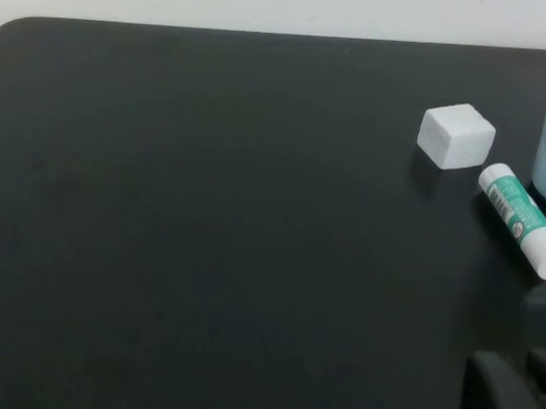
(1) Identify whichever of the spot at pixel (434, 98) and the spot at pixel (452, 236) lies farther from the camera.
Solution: spot at pixel (434, 98)
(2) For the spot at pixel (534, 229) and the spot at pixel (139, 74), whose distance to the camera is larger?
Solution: spot at pixel (139, 74)
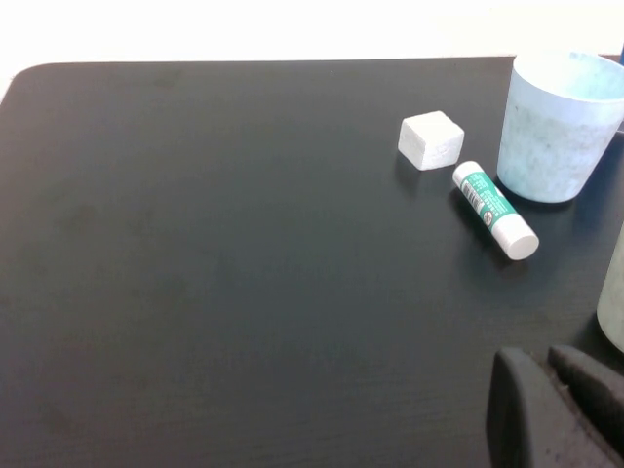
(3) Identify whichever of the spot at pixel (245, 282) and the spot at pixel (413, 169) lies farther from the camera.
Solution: spot at pixel (413, 169)
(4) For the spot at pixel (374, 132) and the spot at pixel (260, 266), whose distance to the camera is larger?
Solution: spot at pixel (374, 132)
